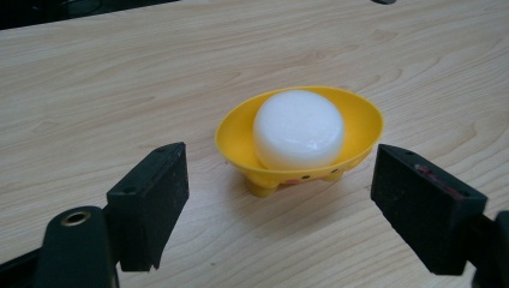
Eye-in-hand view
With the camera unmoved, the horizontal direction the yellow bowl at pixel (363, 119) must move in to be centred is left.
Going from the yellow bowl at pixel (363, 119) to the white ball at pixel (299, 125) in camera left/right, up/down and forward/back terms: 5.7 centimetres to the left, 0.7 centimetres down and 3.0 centimetres back.
